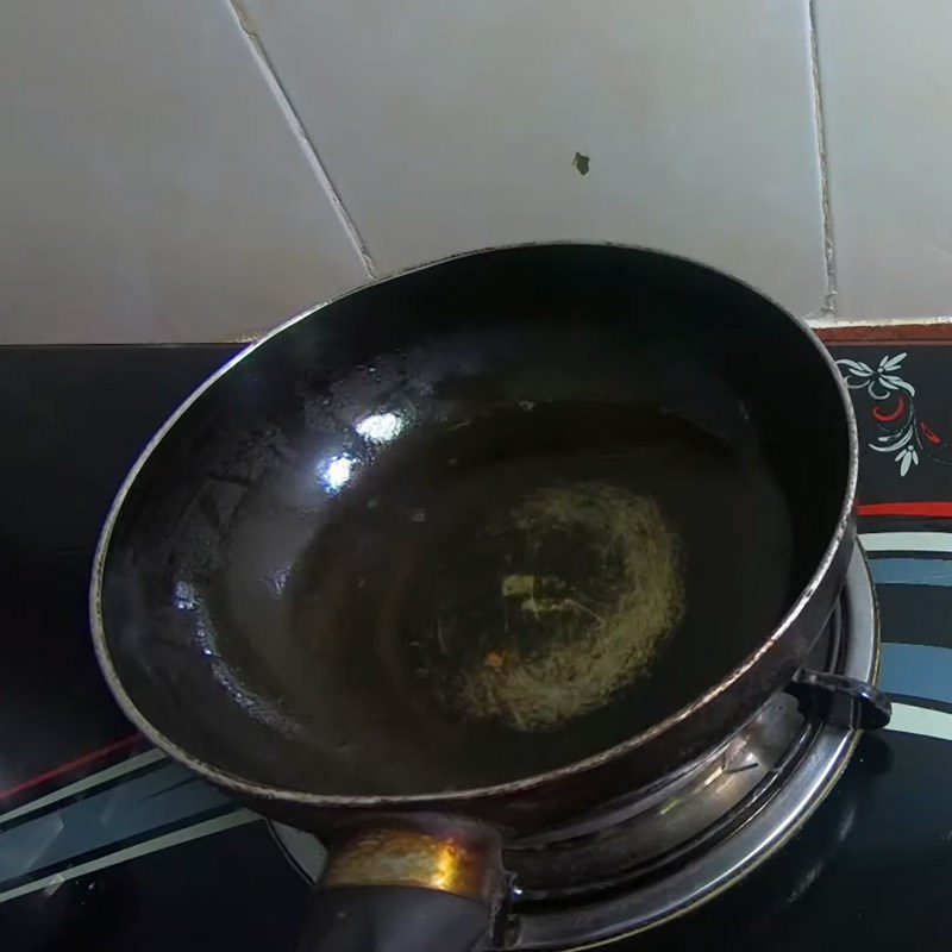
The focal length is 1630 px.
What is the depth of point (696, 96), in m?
0.639
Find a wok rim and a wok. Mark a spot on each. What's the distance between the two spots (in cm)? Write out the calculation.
Wok rim: pixel (494, 788), depth ≈ 46.2 cm
Wok: pixel (477, 559), depth ≈ 62.2 cm
Gap across the image ≈ 5.7 cm
Depth gap = 62.2 - 46.2 = 16.0 cm
Total distance = √(gap across the image² + depth gap²) = √(5.7² + 16.0²) = 17.0 cm
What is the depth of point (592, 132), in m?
0.663
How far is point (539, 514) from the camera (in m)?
0.629
